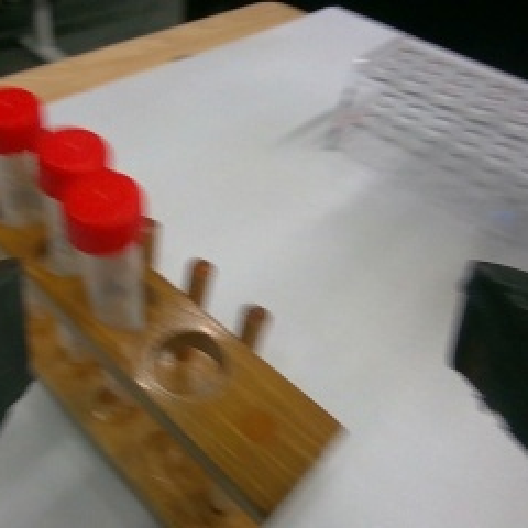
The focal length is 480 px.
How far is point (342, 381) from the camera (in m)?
0.242
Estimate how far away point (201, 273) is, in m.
0.185
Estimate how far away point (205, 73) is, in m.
0.461
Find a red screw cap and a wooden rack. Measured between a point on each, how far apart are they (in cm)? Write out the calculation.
Red screw cap: at (73, 157), depth ≈ 12.9 cm
Wooden rack: at (207, 430), depth ≈ 12.8 cm
Difference in the image plane ≈ 8.2 cm
Depth difference = 12.9 - 12.8 = 0.1 cm
Distance = √(difference in the image plane² + depth difference²) = √(8.2² + 0.1²) = 8.2 cm
